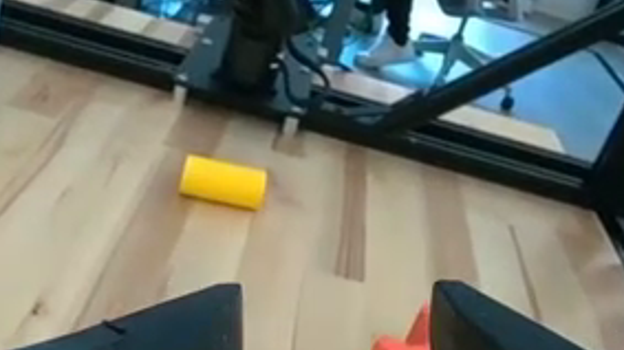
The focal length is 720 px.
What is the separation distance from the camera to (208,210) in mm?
523

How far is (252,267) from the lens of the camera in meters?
0.480

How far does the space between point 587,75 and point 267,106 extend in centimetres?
387.4

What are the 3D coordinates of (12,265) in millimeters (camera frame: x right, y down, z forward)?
(-179, 54, 415)

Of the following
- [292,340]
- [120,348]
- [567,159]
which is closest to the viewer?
[120,348]

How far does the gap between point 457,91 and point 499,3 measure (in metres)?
2.703

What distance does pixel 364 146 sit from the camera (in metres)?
0.692

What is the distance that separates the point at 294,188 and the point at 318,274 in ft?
0.363

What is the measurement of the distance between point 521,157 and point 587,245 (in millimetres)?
122

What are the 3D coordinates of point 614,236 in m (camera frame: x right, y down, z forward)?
(0.279, 0.058, 0.676)

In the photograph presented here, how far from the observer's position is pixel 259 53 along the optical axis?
65.6 cm

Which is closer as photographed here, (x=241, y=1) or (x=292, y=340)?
(x=292, y=340)

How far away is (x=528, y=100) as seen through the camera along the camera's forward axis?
351.2 centimetres

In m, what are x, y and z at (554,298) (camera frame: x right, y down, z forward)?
(0.185, 0.095, 0.555)

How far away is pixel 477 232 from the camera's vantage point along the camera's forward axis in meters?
0.611

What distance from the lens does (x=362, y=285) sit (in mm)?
498

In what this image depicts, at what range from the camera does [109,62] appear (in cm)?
66.8

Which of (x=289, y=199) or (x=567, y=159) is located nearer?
(x=289, y=199)

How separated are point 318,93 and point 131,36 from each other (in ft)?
0.649

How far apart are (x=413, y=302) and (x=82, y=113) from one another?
0.314 meters

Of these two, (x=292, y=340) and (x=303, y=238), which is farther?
(x=303, y=238)

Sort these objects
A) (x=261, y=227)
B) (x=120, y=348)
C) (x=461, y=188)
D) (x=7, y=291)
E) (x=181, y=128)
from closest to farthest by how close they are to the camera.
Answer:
(x=120, y=348) < (x=7, y=291) < (x=261, y=227) < (x=181, y=128) < (x=461, y=188)

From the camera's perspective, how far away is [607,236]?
672 millimetres
